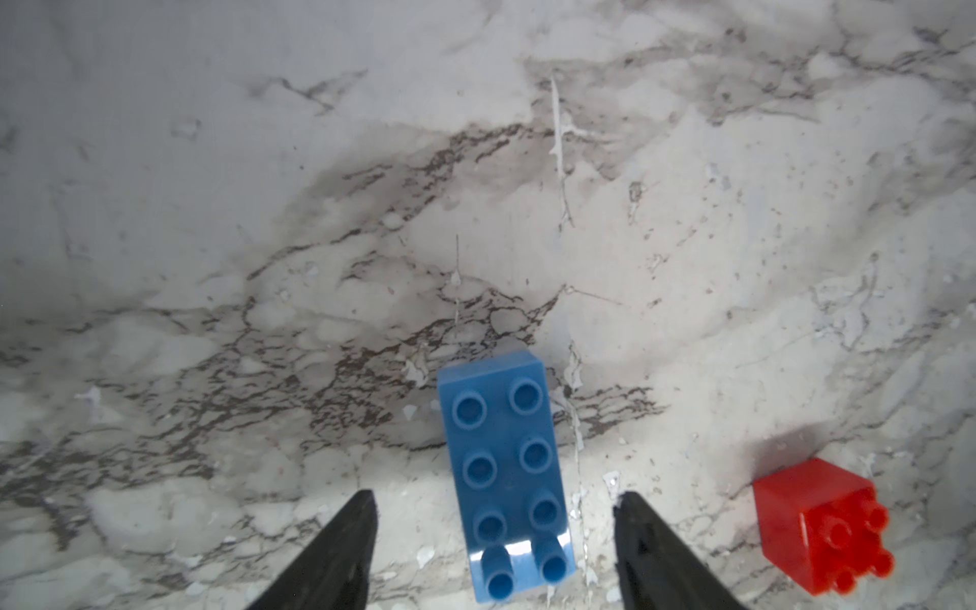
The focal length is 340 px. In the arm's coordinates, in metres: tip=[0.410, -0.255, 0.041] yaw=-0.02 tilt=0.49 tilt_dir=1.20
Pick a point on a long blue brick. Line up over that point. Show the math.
Long blue brick: at (504, 476)
Going straight down, the gripper lands at: (492, 504)
Gap right in the image ≈ 0.004 m
Gap up in the image ≈ 0.007 m
Image right, in the arm's axes = (cos(yaw), sin(yaw)) = (cos(-0.02), sin(-0.02)) = (1.000, -0.020)
Image up, in the arm's axes = (-sin(yaw), cos(yaw)) = (0.020, 1.000)
Move = gap right * image right + gap up * image up = 0.004 * (1.000, -0.020) + 0.007 * (0.020, 1.000) = (0.004, 0.007) m
Target = tip + move = (0.410, -0.255) + (0.004, 0.007) = (0.414, -0.248) m
Length of the move = sqrt(0.004^2 + 0.007^2) = 0.008 m
Lined up to begin with (within 0.02 m)? 0.008 < 0.02, so yes
